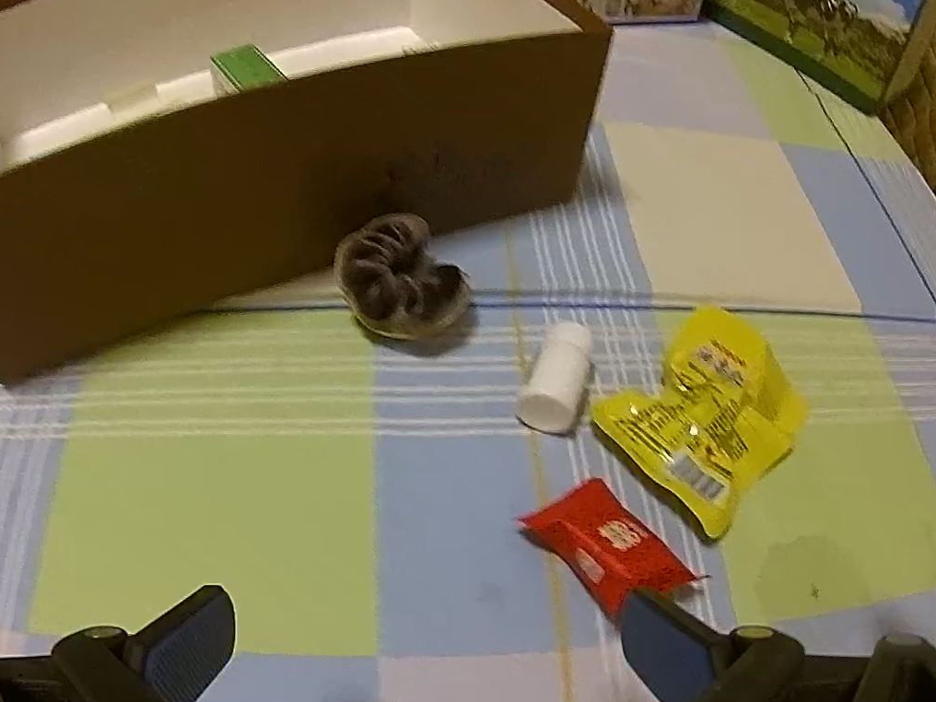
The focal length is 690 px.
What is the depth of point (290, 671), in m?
0.244
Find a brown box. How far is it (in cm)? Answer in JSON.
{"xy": [226, 184], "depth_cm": 27.6}
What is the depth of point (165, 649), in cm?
10.3
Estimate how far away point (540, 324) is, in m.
0.339
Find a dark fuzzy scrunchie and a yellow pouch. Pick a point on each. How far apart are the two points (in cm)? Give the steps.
Dark fuzzy scrunchie: at (401, 286), depth ≈ 30.8 cm
Yellow pouch: at (707, 406), depth ≈ 29.5 cm
Gap in the image plane ≈ 15.0 cm
Depth gap = 30.8 − 29.5 = 1.3 cm
Distance = √(gap in the image plane² + depth gap²) = √(15.0² + 1.3²) = 15.1 cm
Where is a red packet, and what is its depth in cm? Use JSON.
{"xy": [607, 544], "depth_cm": 24.8}
